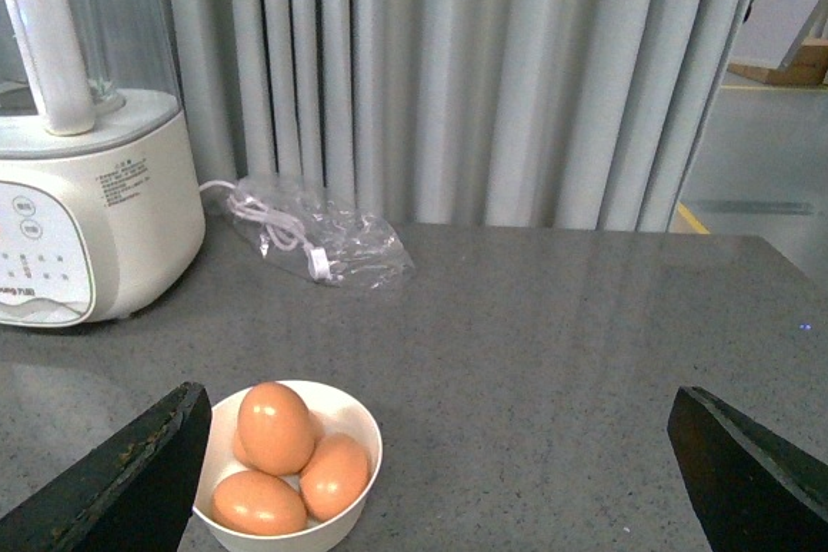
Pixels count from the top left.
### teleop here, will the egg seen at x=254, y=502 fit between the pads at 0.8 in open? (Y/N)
N

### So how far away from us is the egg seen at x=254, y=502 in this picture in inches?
The depth is 12.4 in.

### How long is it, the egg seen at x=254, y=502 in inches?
About 2.0 in, I think.

